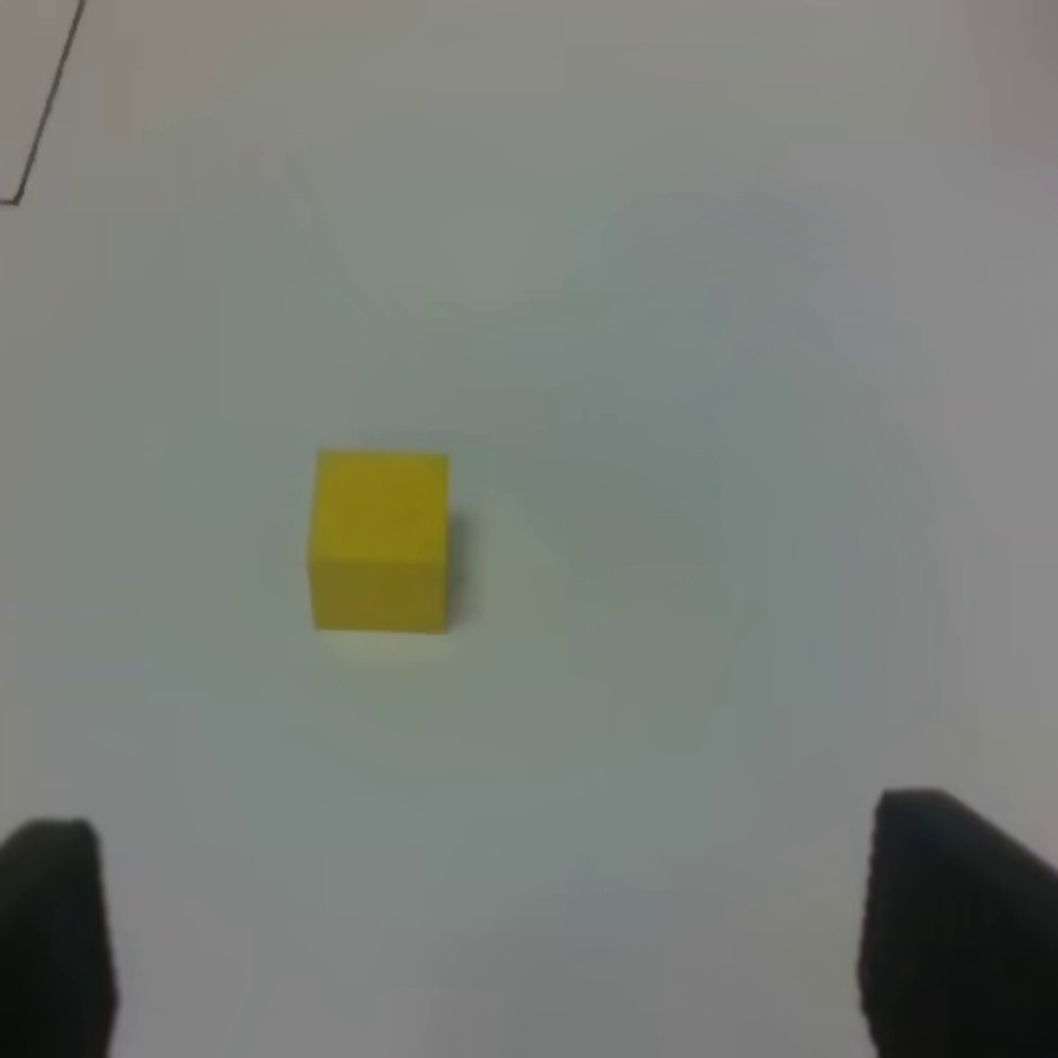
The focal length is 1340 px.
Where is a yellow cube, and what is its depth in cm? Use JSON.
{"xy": [378, 538], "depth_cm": 38.2}
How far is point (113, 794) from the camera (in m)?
0.372
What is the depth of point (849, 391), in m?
0.471
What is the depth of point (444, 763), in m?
0.380
